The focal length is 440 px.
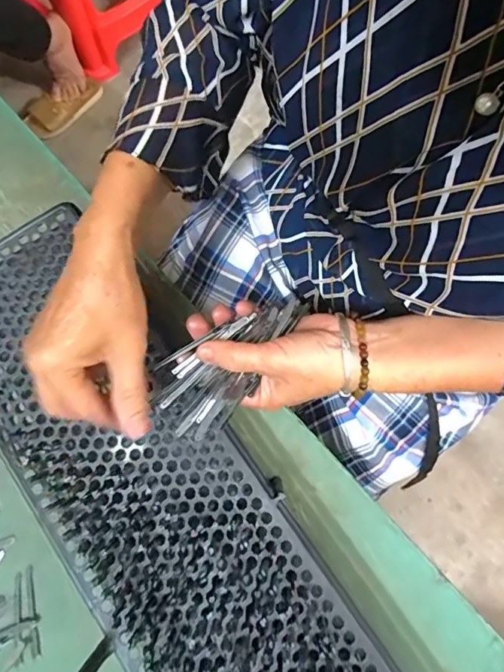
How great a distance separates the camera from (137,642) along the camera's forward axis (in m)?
0.338

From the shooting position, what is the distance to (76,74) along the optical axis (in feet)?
3.504

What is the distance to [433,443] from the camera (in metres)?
0.475

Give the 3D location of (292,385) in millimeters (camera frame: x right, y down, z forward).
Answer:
(29, 31, 316)

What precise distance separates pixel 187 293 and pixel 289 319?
0.560 ft

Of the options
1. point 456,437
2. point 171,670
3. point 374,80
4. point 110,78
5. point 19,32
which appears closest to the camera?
point 374,80

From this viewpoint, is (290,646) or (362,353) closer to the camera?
(362,353)

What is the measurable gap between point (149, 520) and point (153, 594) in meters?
0.048

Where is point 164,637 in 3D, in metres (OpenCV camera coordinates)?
(-0.058, 0.200, 0.337)

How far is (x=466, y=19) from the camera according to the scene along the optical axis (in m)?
0.169

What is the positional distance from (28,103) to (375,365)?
125.6cm

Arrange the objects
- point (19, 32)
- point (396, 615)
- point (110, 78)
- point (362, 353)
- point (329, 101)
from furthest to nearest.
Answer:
point (110, 78) > point (19, 32) > point (396, 615) > point (362, 353) > point (329, 101)

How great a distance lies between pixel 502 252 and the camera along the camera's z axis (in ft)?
0.734

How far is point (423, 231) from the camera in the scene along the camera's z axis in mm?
253

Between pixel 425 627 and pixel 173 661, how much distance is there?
0.695 feet

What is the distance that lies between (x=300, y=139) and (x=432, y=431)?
0.331 metres

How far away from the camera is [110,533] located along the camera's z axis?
34.2 cm

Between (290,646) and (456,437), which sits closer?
(290,646)

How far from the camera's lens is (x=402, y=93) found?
206 millimetres

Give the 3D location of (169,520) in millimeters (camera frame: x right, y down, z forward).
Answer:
(-59, 129, 345)

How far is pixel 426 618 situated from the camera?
1.330ft

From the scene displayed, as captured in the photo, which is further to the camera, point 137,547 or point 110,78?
point 110,78

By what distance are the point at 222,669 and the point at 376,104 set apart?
0.373 m
